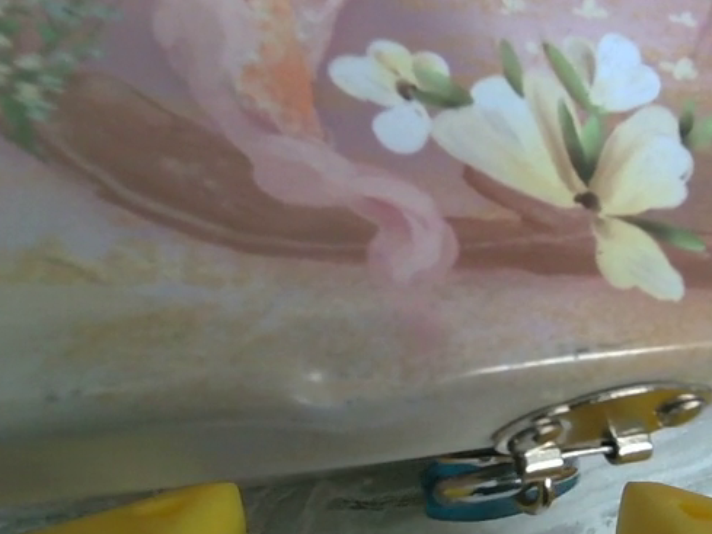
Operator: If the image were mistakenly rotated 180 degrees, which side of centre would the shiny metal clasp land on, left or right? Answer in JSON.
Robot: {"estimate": "left"}
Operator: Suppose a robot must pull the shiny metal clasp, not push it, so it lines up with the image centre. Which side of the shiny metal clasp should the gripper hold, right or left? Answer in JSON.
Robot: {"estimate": "left"}
